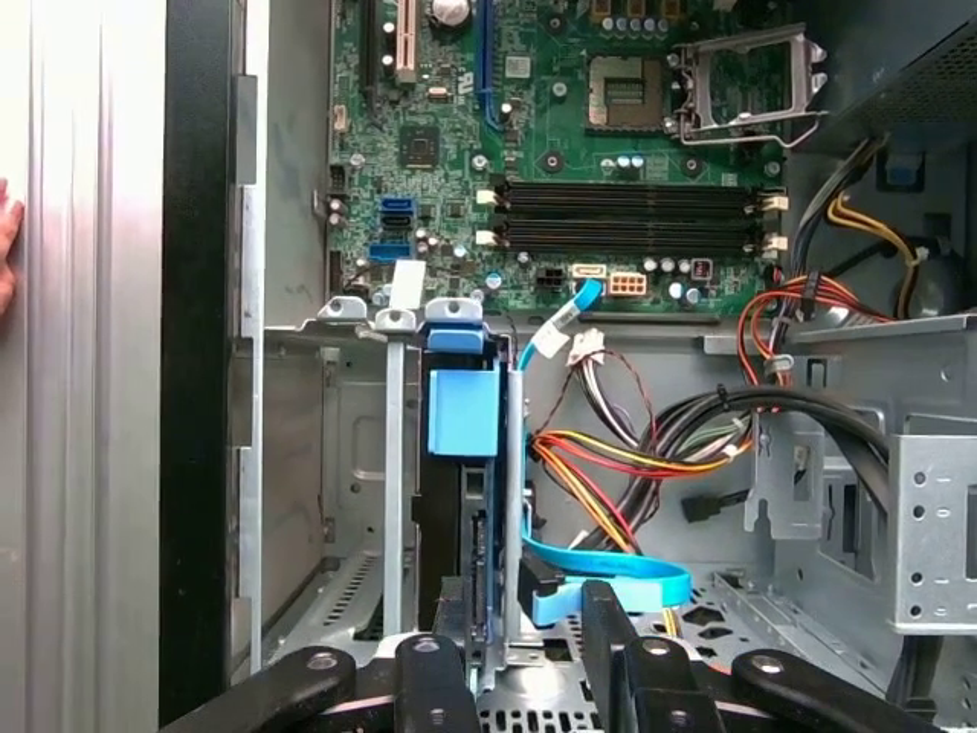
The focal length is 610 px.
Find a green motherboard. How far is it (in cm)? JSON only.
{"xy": [516, 161], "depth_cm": 32.1}
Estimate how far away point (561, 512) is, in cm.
34.0
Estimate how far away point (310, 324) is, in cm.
18.8
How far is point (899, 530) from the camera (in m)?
0.18
